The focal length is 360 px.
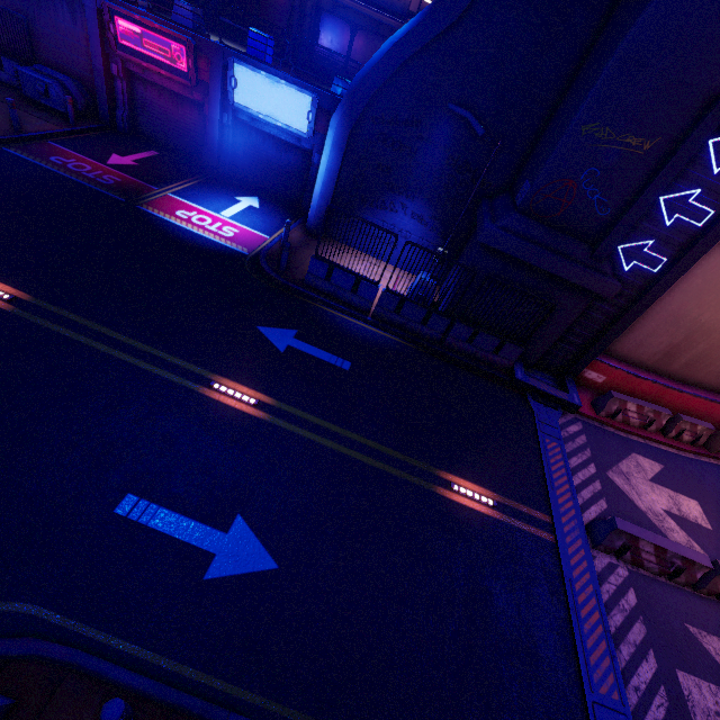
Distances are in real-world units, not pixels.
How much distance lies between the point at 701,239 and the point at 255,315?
1261 centimetres

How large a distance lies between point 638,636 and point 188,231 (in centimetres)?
1674

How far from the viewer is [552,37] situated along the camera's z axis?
34.2 feet

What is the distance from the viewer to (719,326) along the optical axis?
12125 mm

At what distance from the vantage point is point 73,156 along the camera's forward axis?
46.0ft

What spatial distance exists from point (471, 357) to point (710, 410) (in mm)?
10028

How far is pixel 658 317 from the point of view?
12.2 metres

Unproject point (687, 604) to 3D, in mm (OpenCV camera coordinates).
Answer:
(7715, 5756, 8469)

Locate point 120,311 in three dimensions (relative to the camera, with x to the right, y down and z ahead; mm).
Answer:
(-6158, -1261, 9273)

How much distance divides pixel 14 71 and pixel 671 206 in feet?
81.0

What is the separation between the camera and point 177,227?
12.8 m

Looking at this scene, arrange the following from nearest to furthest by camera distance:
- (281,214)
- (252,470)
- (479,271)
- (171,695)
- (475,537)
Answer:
(171,695) → (252,470) → (475,537) → (479,271) → (281,214)

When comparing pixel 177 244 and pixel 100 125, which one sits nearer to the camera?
pixel 177 244

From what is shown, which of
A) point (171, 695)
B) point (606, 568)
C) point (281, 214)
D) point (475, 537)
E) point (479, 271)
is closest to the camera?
point (171, 695)

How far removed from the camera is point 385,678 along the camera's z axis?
18.6 feet

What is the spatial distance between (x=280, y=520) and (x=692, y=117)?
13060 millimetres

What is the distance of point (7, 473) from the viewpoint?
6.01m

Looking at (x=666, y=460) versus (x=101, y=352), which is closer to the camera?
(x=101, y=352)

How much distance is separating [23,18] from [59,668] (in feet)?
75.0

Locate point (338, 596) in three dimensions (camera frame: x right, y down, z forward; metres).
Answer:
(-0.38, 4.13, 6.27)

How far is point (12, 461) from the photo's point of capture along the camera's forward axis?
20.2ft

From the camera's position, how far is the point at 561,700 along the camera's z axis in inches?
246

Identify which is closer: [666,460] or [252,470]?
[252,470]
